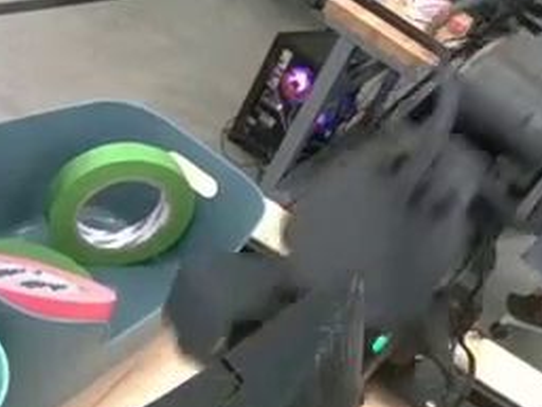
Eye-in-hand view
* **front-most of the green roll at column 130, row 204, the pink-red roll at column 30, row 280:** pink-red roll
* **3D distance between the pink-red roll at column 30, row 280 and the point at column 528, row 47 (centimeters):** 39
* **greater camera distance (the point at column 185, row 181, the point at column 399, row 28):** point at column 399, row 28
